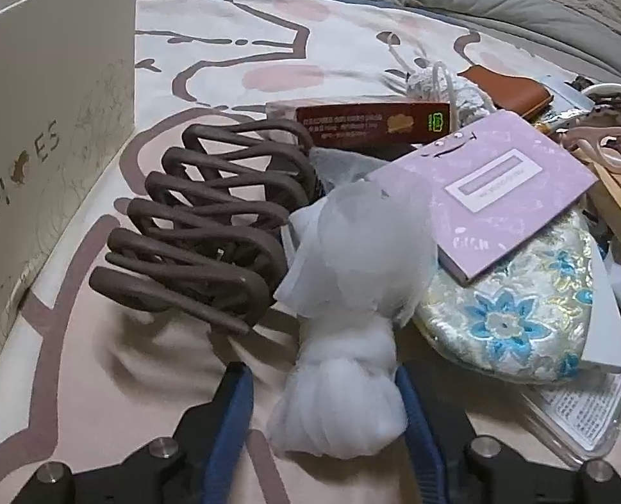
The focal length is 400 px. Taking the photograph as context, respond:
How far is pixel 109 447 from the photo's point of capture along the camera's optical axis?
0.334 feet

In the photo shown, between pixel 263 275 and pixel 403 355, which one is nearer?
pixel 263 275

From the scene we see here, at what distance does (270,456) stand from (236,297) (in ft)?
0.167

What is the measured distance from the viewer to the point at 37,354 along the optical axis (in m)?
0.116

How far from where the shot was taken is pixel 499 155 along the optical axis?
0.543ft

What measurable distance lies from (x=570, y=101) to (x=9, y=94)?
322 mm

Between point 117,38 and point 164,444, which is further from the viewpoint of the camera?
point 117,38

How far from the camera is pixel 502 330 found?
11.5cm

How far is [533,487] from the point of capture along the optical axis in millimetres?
57

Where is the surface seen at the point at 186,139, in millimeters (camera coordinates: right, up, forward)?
(-51, 46, 151)

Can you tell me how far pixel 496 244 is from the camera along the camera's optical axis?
0.138 m

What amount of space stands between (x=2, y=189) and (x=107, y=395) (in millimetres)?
86

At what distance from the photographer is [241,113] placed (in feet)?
0.796

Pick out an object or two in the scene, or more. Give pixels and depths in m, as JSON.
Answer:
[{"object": "white gauzy pouch", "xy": [347, 339], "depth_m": 0.108}, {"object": "floral pouch", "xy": [510, 307], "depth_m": 0.122}, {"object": "purple booklet", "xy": [497, 192], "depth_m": 0.154}, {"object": "red box", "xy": [375, 121], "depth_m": 0.183}]

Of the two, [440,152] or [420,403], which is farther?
[440,152]

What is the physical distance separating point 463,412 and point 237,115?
214mm

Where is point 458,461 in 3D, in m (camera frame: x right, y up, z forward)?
(0.031, -0.043, 0.069)

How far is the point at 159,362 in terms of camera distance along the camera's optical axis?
127 mm
